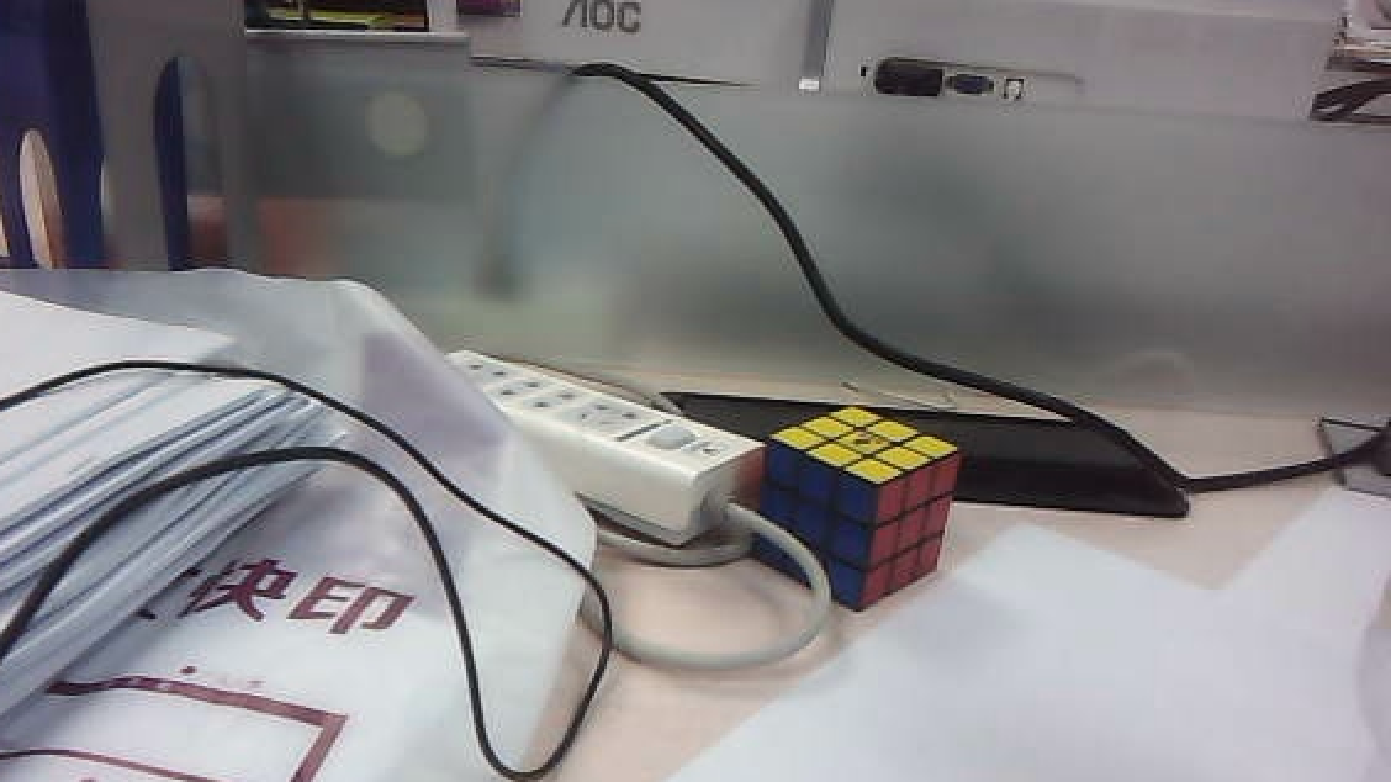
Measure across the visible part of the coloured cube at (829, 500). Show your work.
True span ≈ 7.6 cm
Endpoints: (763, 485), (943, 528)
Span in pixels = √((943 − 763)² + (528 − 485)²) = 185 px
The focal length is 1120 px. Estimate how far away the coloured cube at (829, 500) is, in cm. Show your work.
Depth = focal length × true span / span in pixels = 1120 × 7.6 / 185 = 46.0 cm
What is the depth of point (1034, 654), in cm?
42.7
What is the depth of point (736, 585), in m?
0.462
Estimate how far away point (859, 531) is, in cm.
43.5
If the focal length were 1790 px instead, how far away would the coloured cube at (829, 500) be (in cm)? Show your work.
Depth = focal length × true span / span in pixels = 1790 × 7.6 / 185 = 73.5 cm
